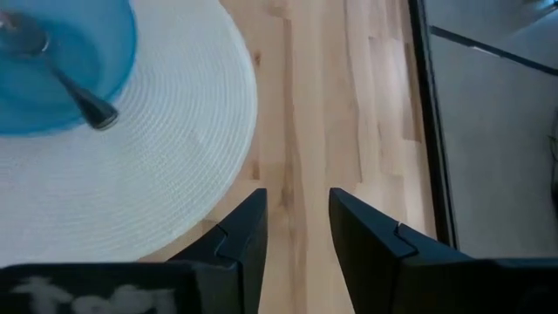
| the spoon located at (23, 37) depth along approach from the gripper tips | 7.0in |
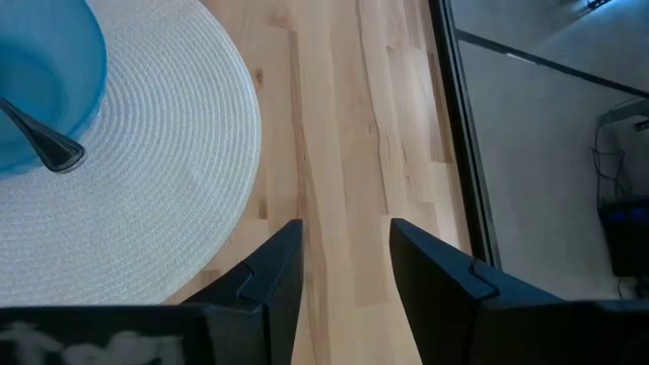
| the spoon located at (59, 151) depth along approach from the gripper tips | 3.6in |
